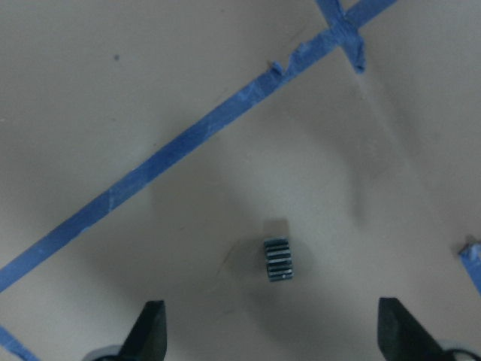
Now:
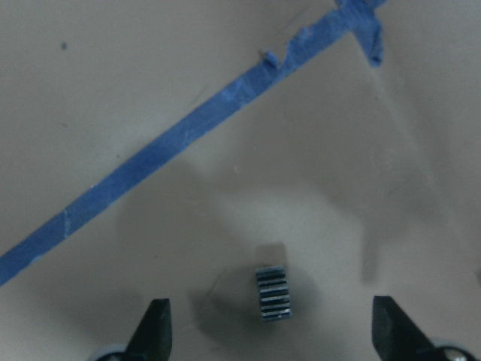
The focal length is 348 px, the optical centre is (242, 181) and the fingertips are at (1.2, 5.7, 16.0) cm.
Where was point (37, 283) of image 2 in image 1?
[85, 250]
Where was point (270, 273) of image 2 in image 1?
[276, 241]
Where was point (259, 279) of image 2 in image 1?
[267, 246]
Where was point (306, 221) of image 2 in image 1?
[305, 200]
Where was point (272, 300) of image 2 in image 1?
[277, 262]
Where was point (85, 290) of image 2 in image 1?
[123, 258]
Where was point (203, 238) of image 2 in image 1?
[220, 214]
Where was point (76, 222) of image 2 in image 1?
[118, 198]
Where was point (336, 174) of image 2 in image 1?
[329, 160]
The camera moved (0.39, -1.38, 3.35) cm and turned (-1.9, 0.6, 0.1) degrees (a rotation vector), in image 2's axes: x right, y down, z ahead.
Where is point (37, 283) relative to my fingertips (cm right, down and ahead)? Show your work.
Same point in image 1: (85, 250)
Lens distortion: small
Without the rotation = (85, 250) rotated by (1.9, -0.6, -0.1) degrees = (82, 239)
Disparity in x = 82 - 37 = 45 px
Pixels from centre = 82 - 242 = -160 px
Depth = (focal length * move right - pixels from centre * move ahead) / disparity = (348 * 0.39 - (-160) * 3.35) / 45 = (135.72 - (-536)) / 45 = 671.72 / 45 = 14.9 cm
Right of the camera = (x - centre x) * depth / focal length = (37 - 242) * 14.9 / 348 = -8.8 cm
Down from the camera = (y - centre y) * depth / focal length = (283 - 181) * 14.9 / 348 = 4.4 cm
From the fingertips = (right, down, depth) - fingertips = (-8.8, 4.4, 14.9) - (1.2, 5.7, 16.0) = (-10.0, -1.3, -1.1) cm
Would the fingertips close on that exact spot? no
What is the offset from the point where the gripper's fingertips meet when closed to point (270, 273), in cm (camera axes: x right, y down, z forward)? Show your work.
Same point in image 1: (276, 241)
Lens distortion: small
Without the rotation = (276, 241) rotated by (1.9, -0.6, -0.1) degrees = (272, 229)
Disparity in y = 229 - 273 = -44 px
Pixels from centre = 229 - 181 = 48 px
Depth = (focal length * move down - pixels from centre * move ahead) / disparity = (348 * (-1.38) - 48 * 3.35) / (-44) = (-480.24 - 160.8) / (-44) = -641.04 / (-44) = 14.6 cm
Right of the camera = (x - centre x) * depth / focal length = (270 - 242) * 14.6 / 348 = 1.2 cm
Down from the camera = (y - centre y) * depth / focal length = (273 - 181) * 14.6 / 348 = 3.9 cm
From the fingertips = (right, down, depth) - fingertips = (1.2, 3.9, 14.6) - (1.2, 5.7, 16.0) = (0.0, -1.8, -1.4) cm
Would the fingertips close on that exact spot? no
